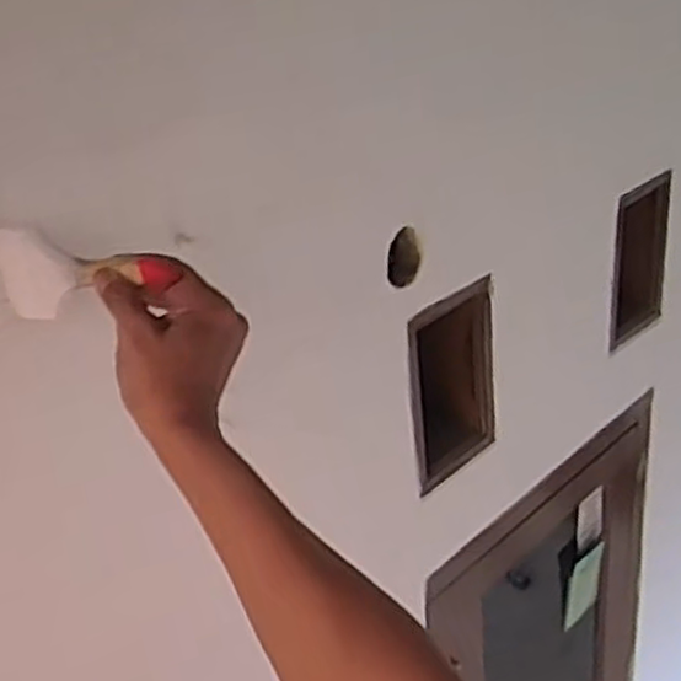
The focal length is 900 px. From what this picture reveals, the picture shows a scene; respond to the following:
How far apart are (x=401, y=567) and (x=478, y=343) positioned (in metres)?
0.285

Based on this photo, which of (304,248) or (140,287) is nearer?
(140,287)

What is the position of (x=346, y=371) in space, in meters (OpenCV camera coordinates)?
(0.006, 0.035, 0.991)

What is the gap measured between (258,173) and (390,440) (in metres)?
0.337

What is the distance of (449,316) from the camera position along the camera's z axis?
1.012 metres

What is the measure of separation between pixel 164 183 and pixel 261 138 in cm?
11.7

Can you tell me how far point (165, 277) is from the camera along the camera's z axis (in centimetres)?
56.2

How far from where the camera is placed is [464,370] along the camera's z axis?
3.474 feet

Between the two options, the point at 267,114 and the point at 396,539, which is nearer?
the point at 267,114

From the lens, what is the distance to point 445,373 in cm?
103.5

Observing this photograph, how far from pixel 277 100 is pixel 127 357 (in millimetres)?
407

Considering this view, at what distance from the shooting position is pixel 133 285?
0.564 meters

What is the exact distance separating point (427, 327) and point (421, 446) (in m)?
0.143

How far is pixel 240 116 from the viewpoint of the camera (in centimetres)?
85.1

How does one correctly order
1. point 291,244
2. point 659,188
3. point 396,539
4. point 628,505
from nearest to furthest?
point 291,244
point 396,539
point 659,188
point 628,505

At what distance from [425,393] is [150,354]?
0.535 meters

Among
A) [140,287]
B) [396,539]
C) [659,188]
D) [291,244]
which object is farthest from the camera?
[659,188]

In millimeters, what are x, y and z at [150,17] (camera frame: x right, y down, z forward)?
(-162, -275, 767)

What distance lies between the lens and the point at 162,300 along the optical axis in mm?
565

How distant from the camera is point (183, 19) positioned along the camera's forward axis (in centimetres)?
78.1

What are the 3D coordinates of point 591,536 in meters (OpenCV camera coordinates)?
(0.404, 0.315, 1.434)

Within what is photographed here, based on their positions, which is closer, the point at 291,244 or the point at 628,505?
the point at 291,244

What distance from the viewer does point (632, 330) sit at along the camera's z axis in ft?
4.245
